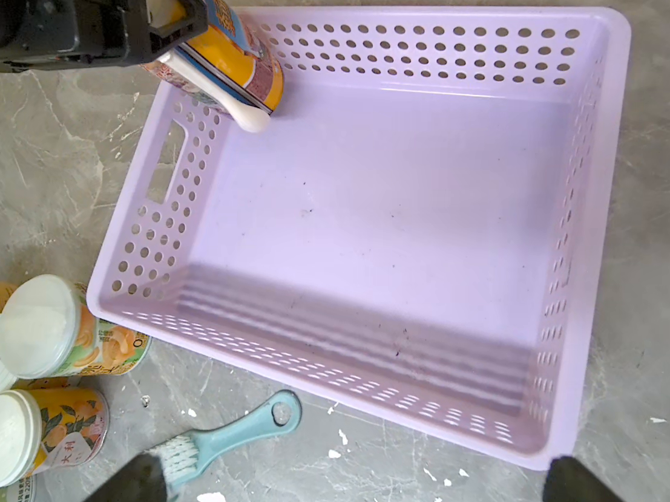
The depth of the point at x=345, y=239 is 353 millimeters.
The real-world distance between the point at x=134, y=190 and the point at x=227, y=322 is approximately 130 millimeters.
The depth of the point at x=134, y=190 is 334 millimeters.
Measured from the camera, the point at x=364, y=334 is 330 millimeters away.
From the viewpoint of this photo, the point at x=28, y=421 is 324 millimeters away.
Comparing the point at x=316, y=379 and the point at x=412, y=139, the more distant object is the point at x=412, y=139.
